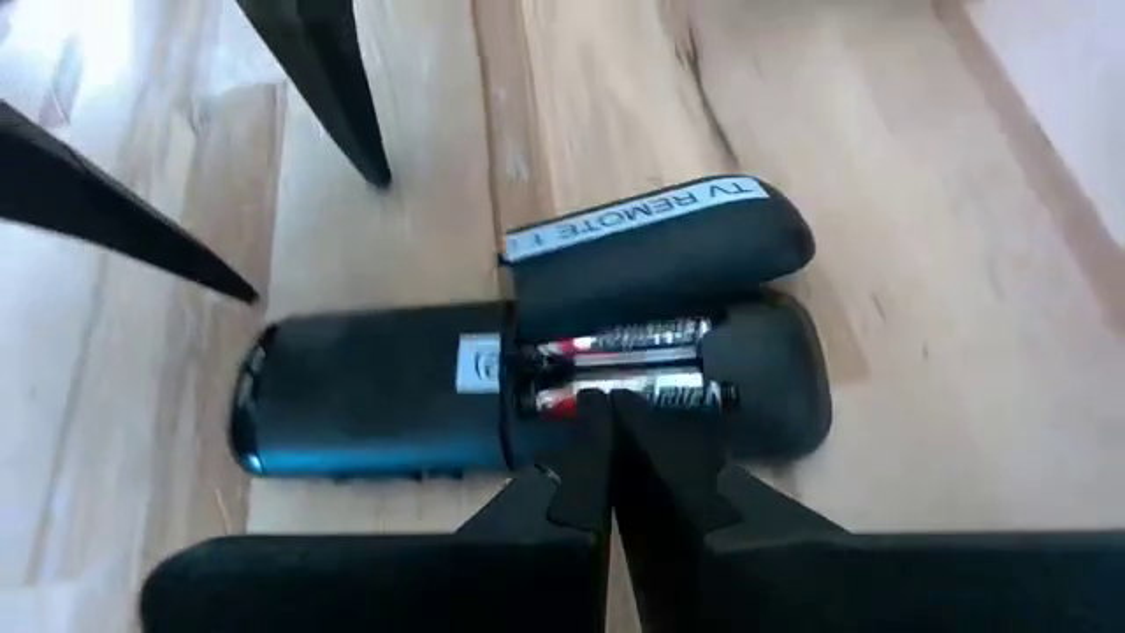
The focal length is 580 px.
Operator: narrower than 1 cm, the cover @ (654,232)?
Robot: no
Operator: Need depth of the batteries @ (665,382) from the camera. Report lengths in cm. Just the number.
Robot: 12.2
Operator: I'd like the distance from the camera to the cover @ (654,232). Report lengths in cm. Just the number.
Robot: 12.8
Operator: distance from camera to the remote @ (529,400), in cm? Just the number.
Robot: 12.5
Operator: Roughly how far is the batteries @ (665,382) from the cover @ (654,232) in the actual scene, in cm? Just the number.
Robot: 3.3
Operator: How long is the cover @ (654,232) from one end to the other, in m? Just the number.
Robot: 0.067
